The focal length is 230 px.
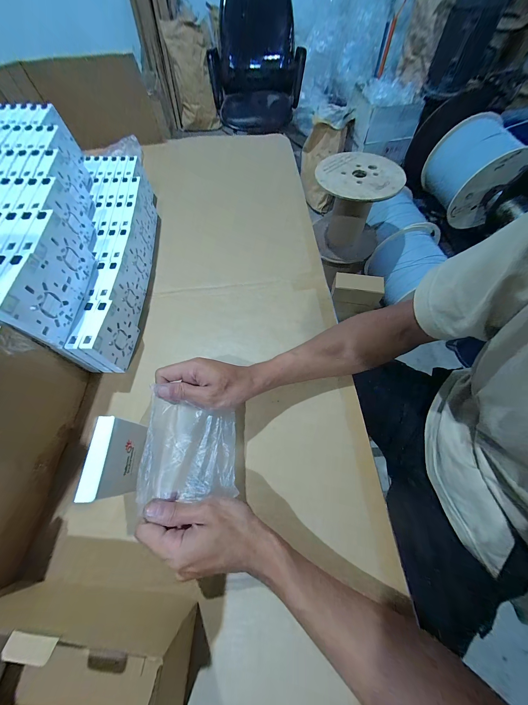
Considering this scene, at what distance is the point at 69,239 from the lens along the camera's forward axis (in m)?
0.351

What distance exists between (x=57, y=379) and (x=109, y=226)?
0.957ft

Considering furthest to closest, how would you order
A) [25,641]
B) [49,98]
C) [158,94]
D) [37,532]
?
[158,94] > [49,98] > [37,532] > [25,641]

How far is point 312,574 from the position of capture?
236 millimetres

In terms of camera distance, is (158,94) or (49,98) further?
(158,94)

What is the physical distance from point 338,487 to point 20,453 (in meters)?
0.430

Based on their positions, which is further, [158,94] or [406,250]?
[158,94]

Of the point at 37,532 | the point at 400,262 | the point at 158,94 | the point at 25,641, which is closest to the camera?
the point at 25,641

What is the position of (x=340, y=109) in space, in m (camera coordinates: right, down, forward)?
(0.441, -1.395, 1.346)

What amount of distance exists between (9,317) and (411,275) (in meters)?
1.238

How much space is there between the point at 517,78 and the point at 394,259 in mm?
1068

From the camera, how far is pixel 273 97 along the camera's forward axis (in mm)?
1441

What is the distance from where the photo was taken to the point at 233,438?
303mm

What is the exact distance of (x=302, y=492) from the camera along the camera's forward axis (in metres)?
0.318

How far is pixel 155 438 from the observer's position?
0.265 meters

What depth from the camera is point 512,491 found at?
0.278 metres

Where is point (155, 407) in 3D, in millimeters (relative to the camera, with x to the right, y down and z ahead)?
(-127, 65, 275)

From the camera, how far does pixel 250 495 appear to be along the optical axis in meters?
0.307

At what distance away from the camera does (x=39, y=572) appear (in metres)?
0.285

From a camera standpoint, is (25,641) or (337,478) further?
(337,478)

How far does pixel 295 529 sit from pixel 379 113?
6.301 feet

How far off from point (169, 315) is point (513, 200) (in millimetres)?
1441

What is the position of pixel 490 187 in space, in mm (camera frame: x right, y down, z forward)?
(993, -723, 1028)
